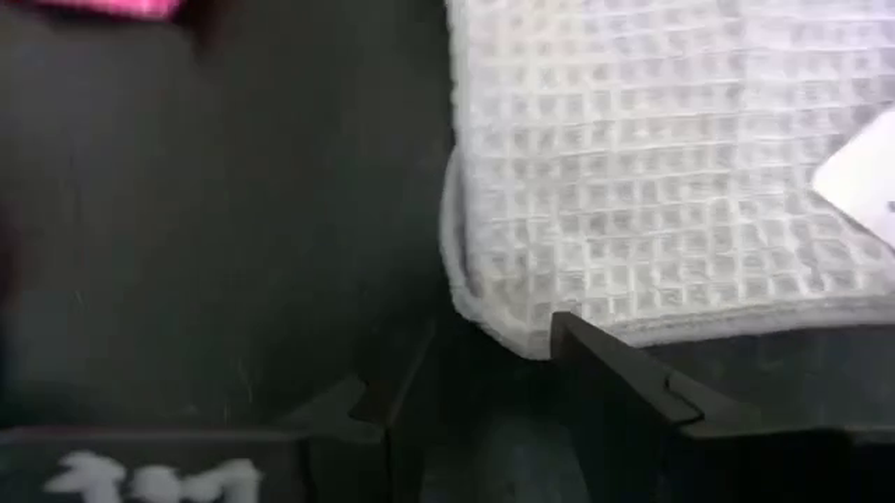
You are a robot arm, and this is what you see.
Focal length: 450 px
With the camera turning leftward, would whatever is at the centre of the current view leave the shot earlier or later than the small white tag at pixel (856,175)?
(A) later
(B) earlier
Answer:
A
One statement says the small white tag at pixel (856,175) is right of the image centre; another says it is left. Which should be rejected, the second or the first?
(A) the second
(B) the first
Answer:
A
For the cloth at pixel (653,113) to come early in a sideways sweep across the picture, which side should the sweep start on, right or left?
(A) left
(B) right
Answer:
B
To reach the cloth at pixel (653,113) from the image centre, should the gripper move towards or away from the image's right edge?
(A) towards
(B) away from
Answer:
A
